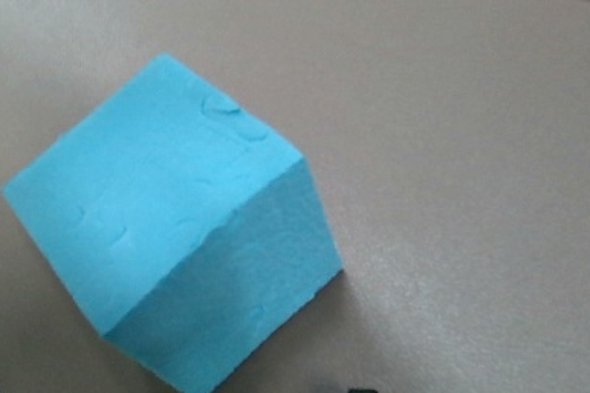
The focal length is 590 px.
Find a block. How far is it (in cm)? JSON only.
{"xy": [171, 210], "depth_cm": 14.0}
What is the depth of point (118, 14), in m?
0.297
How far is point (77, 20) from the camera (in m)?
0.306
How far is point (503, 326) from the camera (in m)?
0.161
